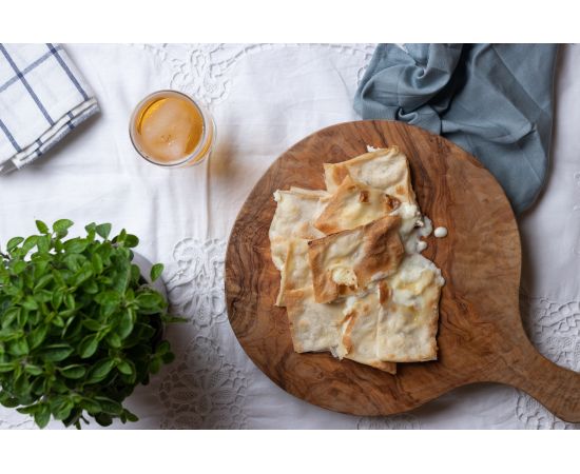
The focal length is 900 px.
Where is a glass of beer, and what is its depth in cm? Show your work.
Location: (172, 130)
Endpoints: (131, 116), (213, 143)
Apparent span = sqrt((213 - 131)^2 + (143 - 116)^2) = 86 px
Real span ≈ 8.1 cm
Depth = focal length * real span / apparent span = 900 * 8.1 / 86 = 84.8 cm
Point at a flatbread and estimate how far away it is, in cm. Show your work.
Location: (410, 312)
Endpoints: (401, 361), (421, 255)
Apparent span = sqrt((421 - 401)^2 + (361 - 255)^2) = 108 px
Real span ≈ 9.9 cm
Depth = focal length * real span / apparent span = 900 * 9.9 / 108 = 82.5 cm
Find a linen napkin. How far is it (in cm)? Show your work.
Location: (472, 103)
Endpoints: (371, 59), (548, 135)
Apparent span = sqrt((548 - 371)^2 + (135 - 59)^2) = 193 px
Real span ≈ 18.5 cm
Depth = focal length * real span / apparent span = 900 * 18.5 / 193 = 86.3 cm
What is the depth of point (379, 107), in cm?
86.8
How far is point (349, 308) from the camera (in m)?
0.82
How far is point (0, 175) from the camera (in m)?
0.89
